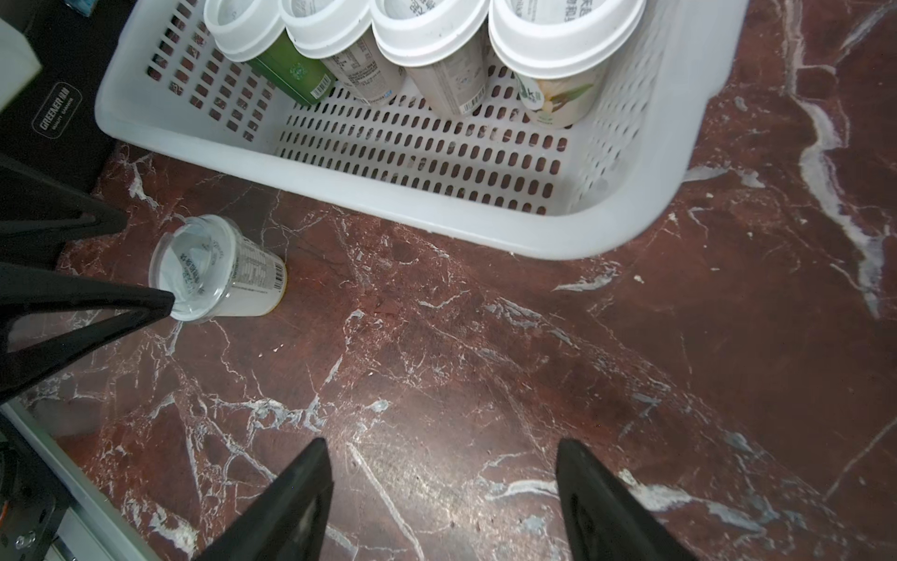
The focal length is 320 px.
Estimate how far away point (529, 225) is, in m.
0.106
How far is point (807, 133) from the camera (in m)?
0.175
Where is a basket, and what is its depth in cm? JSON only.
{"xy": [506, 183], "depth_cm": 22.3}
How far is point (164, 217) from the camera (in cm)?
33.8
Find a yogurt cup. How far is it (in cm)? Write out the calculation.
Pixel: (222, 277)
Opposite edges: (211, 214), (221, 315)
Size in pixels = √((221 − 211)² + (315 − 214)²) = 101 px
Physical size ≈ 6.8 cm
Distance from the camera = focal length × physical size / size in pixels = 320 × 6.8 / 101 = 21.5 cm
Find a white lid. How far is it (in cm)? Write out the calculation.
Pixel: (552, 51)
Opposite edges: (491, 39), (626, 39)
Size in pixels = 626 − 491 = 135 px
Physical size ≈ 6.3 cm
Distance from the camera = focal length × physical size / size in pixels = 320 × 6.3 / 135 = 14.9 cm
